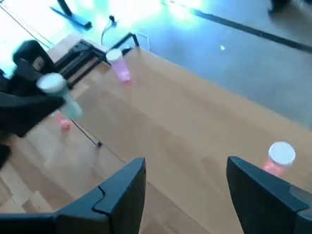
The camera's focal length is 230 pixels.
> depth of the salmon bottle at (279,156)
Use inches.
9.7 in
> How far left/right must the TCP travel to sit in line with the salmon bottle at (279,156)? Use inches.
Right 4.3 in
